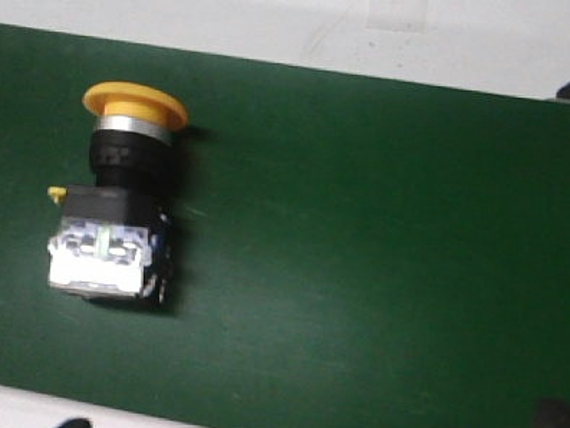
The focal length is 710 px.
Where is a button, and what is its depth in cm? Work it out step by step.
Position in the image: (118, 194)
Edge pixels: (103, 298), (126, 82)
Size in pixels = √((126 - 103)² + (298 - 82)²) = 217 px
Actual size ≈ 7.7 cm
Distance from the camera = focal length · actual size / size in pixels = 710 · 7.7 / 217 = 25.2 cm
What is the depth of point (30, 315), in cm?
27.4
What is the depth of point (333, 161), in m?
0.28
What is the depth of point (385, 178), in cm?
27.7
